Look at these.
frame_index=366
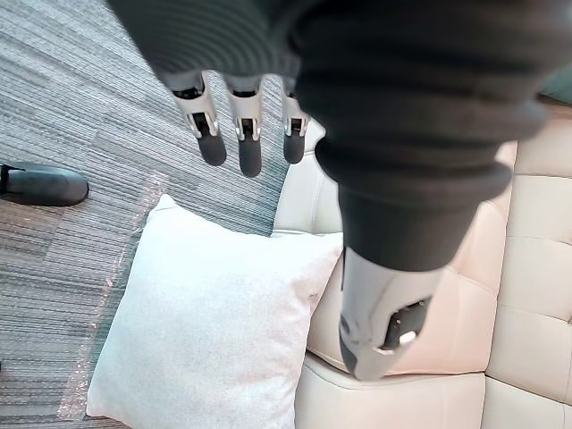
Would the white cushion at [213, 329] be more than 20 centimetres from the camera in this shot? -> yes
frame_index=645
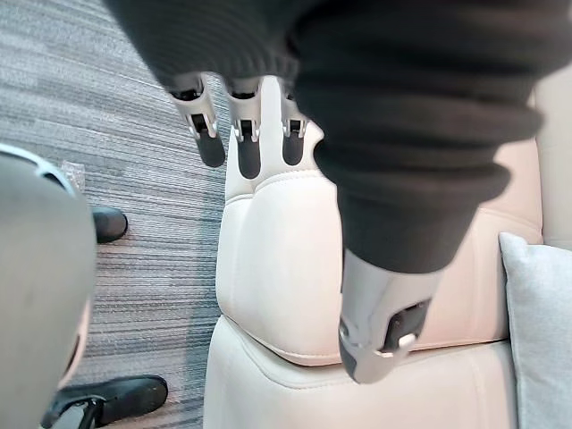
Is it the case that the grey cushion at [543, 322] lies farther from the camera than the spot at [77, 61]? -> no
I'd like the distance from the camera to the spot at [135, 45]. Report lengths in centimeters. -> 6.9 centimetres
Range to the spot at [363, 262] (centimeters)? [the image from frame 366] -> 7.1 centimetres
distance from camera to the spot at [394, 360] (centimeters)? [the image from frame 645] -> 7.9 centimetres
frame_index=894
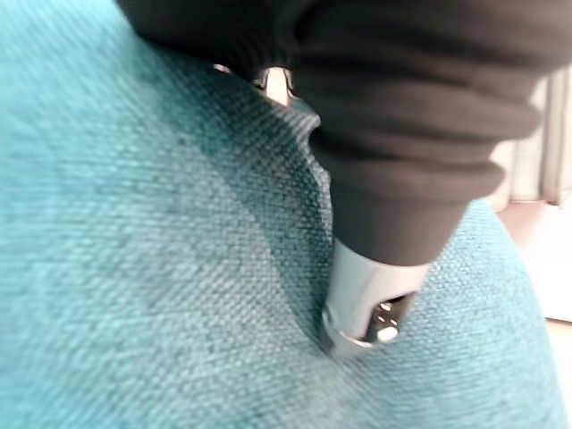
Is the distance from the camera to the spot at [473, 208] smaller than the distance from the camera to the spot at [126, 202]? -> no
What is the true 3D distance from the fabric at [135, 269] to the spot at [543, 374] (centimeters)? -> 15.2 centimetres
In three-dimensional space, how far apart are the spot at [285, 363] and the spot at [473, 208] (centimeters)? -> 9.1 centimetres
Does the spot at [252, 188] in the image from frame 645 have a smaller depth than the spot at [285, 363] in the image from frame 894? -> no
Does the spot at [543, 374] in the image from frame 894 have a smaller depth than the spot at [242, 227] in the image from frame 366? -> yes
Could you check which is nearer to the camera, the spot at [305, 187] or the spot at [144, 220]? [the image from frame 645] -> the spot at [305, 187]
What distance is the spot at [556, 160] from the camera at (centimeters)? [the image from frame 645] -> 57.2 centimetres
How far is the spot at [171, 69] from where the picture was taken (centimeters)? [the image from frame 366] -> 7.9 centimetres
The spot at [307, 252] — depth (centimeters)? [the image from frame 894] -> 9.0 centimetres
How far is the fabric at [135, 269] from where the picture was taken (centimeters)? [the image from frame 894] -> 6.7 centimetres
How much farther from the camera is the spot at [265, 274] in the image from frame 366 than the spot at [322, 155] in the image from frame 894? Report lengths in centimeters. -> 34.4 centimetres
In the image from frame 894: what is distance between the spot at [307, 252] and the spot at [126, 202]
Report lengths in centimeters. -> 5.4 centimetres
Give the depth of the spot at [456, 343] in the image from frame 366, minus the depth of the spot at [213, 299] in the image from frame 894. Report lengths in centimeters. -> 49.0 centimetres
